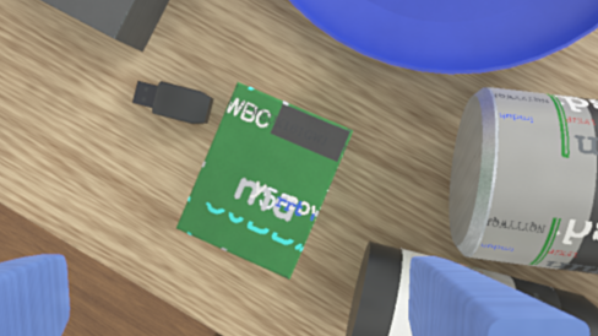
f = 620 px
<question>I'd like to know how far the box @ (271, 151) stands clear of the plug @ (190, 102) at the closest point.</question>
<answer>3 cm</answer>
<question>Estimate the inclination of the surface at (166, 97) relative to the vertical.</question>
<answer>90 degrees</answer>
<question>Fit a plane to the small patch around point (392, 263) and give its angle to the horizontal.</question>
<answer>57 degrees</answer>
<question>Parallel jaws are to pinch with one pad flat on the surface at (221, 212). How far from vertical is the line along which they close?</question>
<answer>0 degrees</answer>
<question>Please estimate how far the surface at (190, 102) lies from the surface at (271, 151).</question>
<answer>13 cm</answer>
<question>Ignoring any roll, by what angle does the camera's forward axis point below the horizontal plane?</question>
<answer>85 degrees</answer>
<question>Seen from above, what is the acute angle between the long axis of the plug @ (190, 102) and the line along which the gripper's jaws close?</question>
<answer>14 degrees</answer>
